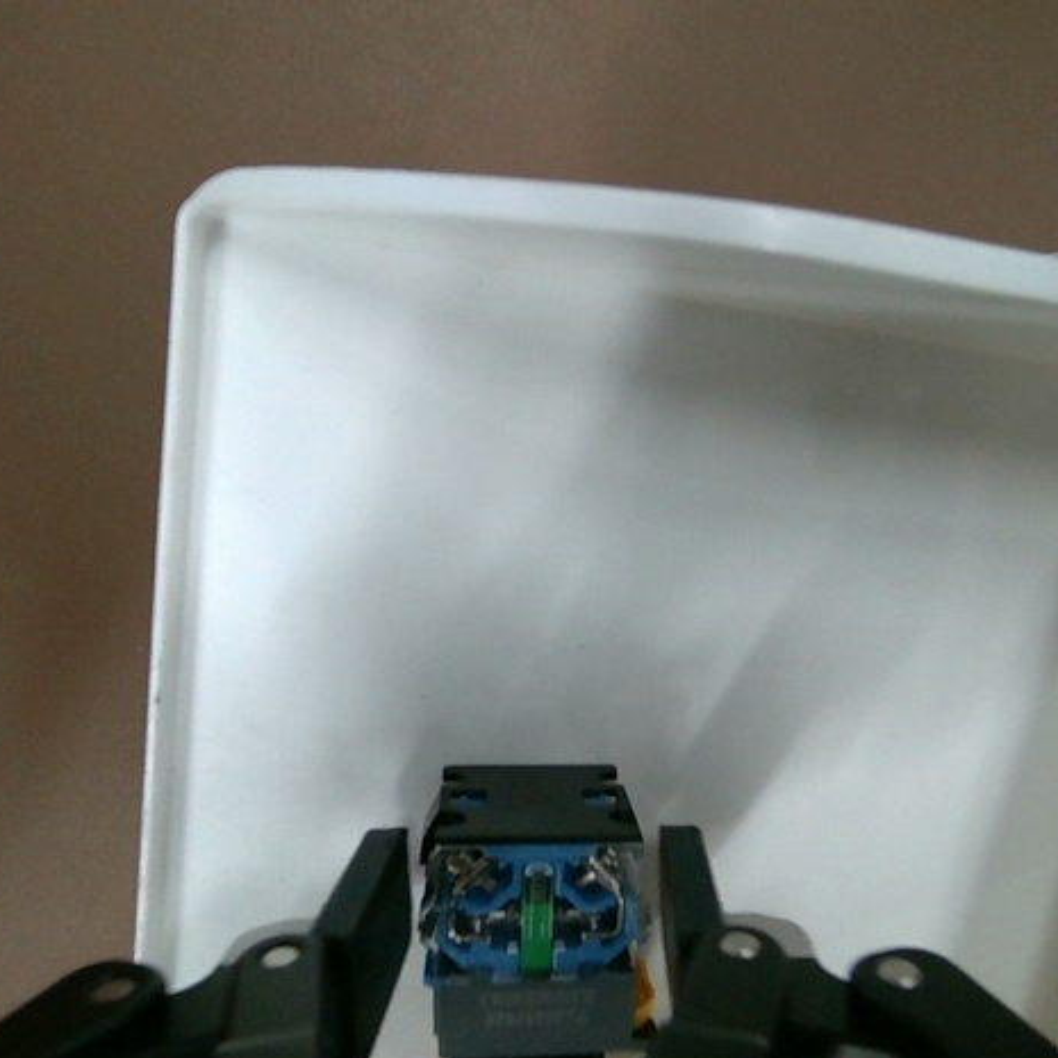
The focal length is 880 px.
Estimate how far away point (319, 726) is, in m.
0.16
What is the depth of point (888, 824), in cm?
17.9
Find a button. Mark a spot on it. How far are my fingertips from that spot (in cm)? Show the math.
Where the fingertips would meet: at (532, 870), depth ≈ 16.4 cm
Button: at (531, 913), depth ≈ 13.5 cm
Ahead = object depth − fingertip depth = 13.5 − 16.4 = -2.9 cm
Right of the fingertips ≈ 0.2 cm
Down from the fingertips ≈ -0.4 cm
Total distance = √(ahead² + right² + down²) = √((-2.9)² + 0.2² + (-0.4)²) = 2.9 cm
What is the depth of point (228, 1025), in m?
0.10
